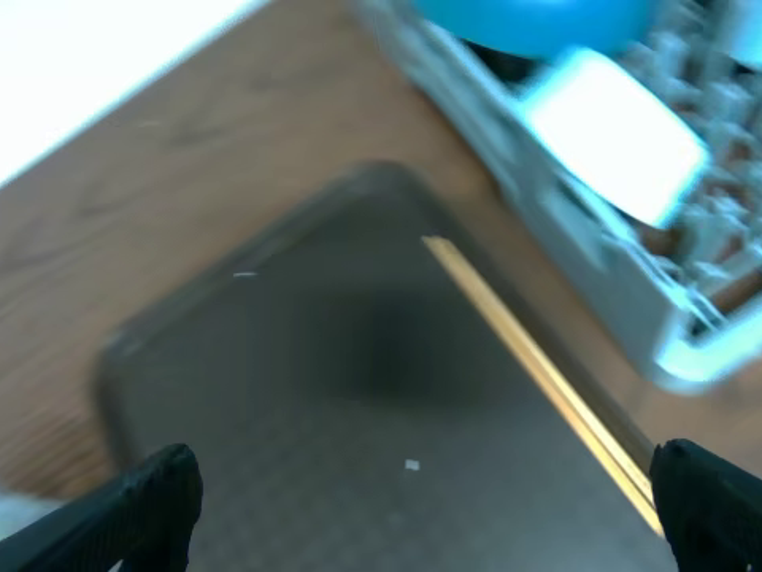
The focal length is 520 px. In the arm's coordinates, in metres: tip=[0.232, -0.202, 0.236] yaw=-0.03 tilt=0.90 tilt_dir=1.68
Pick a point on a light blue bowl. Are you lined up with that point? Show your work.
Light blue bowl: at (527, 29)
Going straight down, the gripper lands at: (490, 506)
Offset right in the image ~ 0.040 m
Offset up in the image ~ 0.270 m
Image right, in the arm's axes = (cos(yaw), sin(yaw)) = (cos(-0.03), sin(-0.03)) = (1.000, -0.030)
Image up, in the arm's axes = (-sin(yaw), cos(yaw)) = (0.030, 1.000)
Move = offset right * image right + offset up * image up = 0.040 * (1.000, -0.030) + 0.270 * (0.030, 1.000) = (0.048, 0.269) m
Target = tip + move = (0.232, -0.202) + (0.048, 0.269) = (0.280, 0.067) m
Distance to move = sqrt(0.048**2 + 0.269**2) = 0.273 m
Lined up (within 0.02 m)? 0.273 >= 0.02, so no
